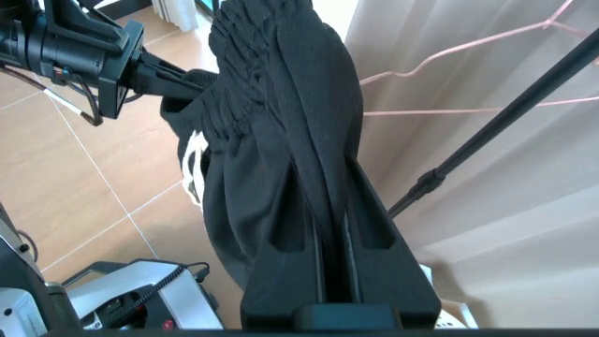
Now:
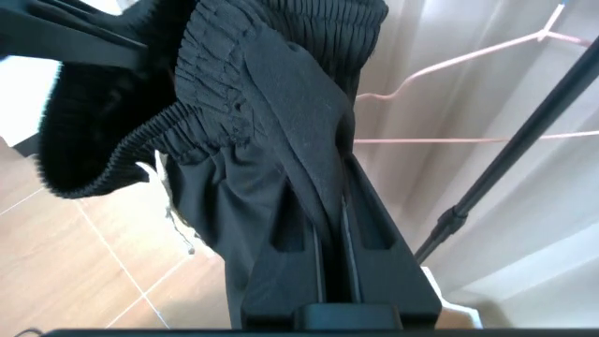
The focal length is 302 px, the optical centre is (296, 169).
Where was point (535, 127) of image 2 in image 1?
[524, 104]
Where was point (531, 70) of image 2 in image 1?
[534, 54]
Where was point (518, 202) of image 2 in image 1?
[491, 177]
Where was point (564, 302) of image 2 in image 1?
[507, 268]
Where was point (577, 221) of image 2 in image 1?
[536, 199]
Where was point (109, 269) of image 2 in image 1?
[95, 186]
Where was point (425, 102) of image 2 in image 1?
[429, 69]
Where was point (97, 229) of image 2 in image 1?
[85, 147]
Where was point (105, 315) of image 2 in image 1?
[90, 228]
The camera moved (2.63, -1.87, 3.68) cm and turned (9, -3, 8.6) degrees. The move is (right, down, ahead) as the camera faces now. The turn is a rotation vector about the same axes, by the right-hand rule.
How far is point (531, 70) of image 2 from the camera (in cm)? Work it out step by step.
Same point in image 1: (534, 54)
Lens distortion: small
Without the rotation = (534, 54) rotated by (-9, 3, -8.6) degrees = (530, 68)
Shift in y = 68 - 70 = -2 px, too small to triangulate
Depth by eye ≈ 48.8 cm
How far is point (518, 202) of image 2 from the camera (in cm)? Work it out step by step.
Same point in image 1: (491, 177)
Lens distortion: small
Without the rotation = (491, 177) rotated by (-9, 3, -8.6) degrees = (519, 194)
Shift in y = 194 - 202 = -8 px, too small to triangulate
Depth by eye ≈ 71.7 cm
